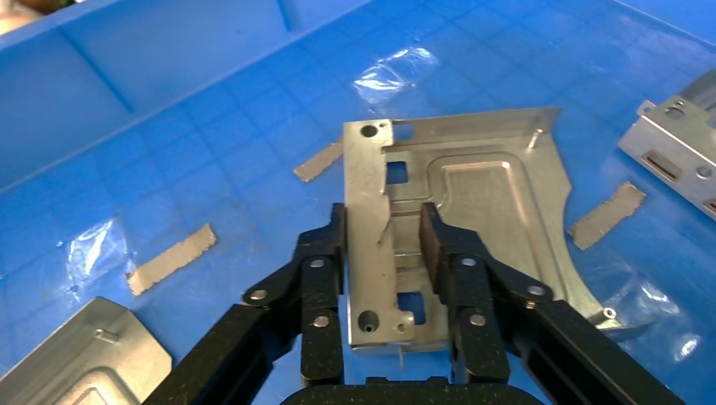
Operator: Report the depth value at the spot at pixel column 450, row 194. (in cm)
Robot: Somewhere near 21.3 cm.
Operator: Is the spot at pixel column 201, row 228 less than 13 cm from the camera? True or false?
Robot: false
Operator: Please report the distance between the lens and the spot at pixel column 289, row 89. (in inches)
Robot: Depth: 11.5 in.
